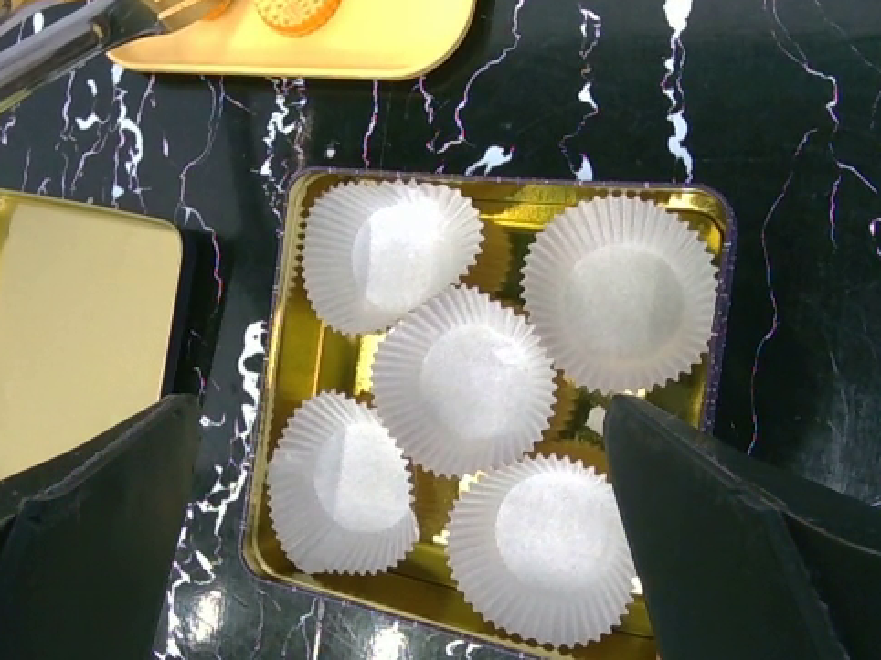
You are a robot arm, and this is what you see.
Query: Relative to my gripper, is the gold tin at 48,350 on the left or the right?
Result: left
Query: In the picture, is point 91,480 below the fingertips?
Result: yes
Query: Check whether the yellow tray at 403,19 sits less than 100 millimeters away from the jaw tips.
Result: no
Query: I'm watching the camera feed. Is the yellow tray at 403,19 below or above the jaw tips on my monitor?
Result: above
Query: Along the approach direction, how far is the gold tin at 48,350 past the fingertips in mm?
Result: 170 millimeters
